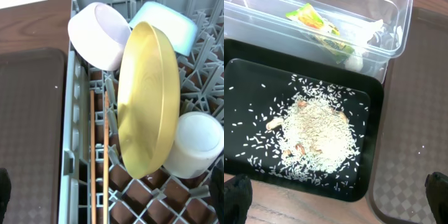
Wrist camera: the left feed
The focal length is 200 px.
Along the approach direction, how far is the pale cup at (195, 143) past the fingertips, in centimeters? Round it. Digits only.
12

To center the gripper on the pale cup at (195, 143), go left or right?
right

